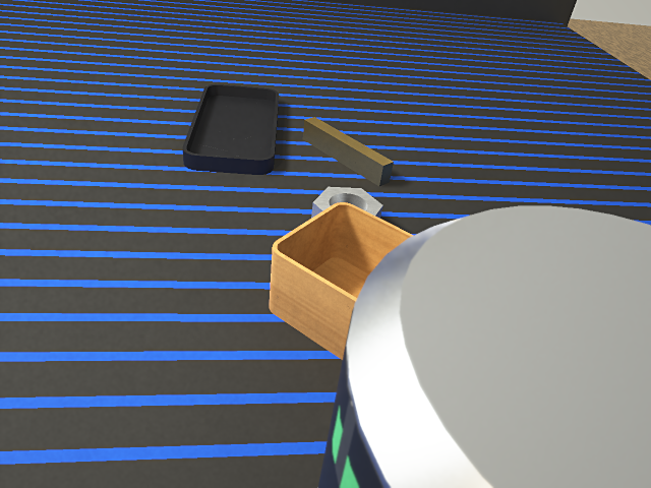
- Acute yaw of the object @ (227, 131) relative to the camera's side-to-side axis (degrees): 88
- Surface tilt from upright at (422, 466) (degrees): 45
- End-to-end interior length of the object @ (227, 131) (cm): 10.8
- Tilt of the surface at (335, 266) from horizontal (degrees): 0
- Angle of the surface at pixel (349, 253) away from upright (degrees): 0
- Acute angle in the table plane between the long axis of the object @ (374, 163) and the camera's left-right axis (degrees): 48
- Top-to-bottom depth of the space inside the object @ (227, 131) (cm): 0.8
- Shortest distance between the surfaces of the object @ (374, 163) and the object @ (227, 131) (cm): 1.8
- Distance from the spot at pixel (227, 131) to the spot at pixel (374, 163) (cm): 10.6
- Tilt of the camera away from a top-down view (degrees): 53
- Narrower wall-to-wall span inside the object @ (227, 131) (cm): 5.1
